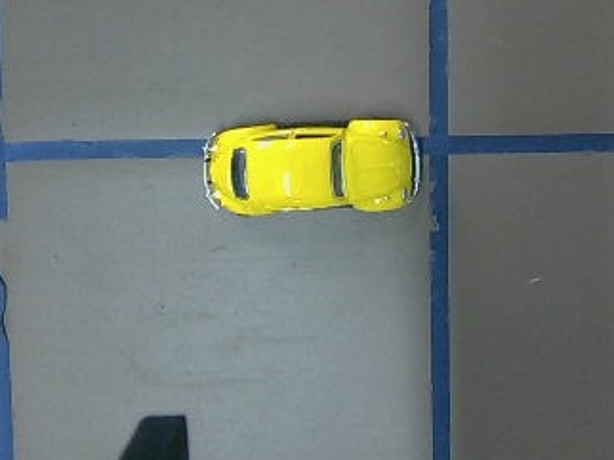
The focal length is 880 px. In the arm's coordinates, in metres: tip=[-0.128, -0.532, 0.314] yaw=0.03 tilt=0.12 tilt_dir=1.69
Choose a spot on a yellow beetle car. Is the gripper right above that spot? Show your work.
Yellow beetle car: at (269, 168)
Where the gripper would land: (418, 228)
Gap right in the picture ≈ -0.075 m
Gap up in the picture ≈ 0.036 m
Picture right, in the arm's axes = (cos(yaw), sin(yaw)) = (cos(0.03), sin(0.03)) = (1.000, 0.030)
Picture up, in the arm's axes = (-sin(yaw), cos(yaw)) = (-0.030, 1.000)
Move = gap right × picture right + gap up × picture up = -0.075 × (1.000, 0.030) + 0.036 × (-0.030, 1.000) = (-0.076, 0.034) m
New position = tip + move = (-0.128, -0.532) + (-0.076, 0.034) = (-0.204, -0.498) m
Distance to move = √((-0.076)² + 0.034²) = 0.083 m
Lined up (within 0.02 m)? 0.083 ≥ 0.02, so no
